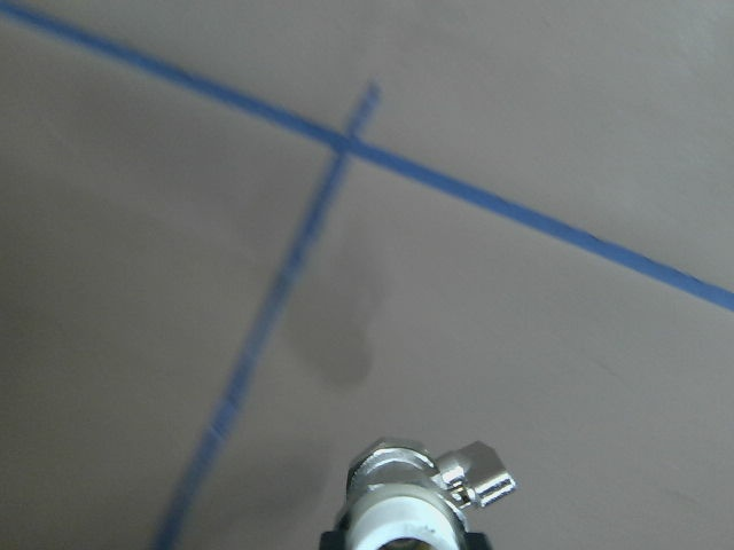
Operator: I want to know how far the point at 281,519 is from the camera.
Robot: ~30.2 cm
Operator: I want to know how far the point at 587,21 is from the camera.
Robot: ~31.0 cm
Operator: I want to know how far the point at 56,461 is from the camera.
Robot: ~30.1 cm
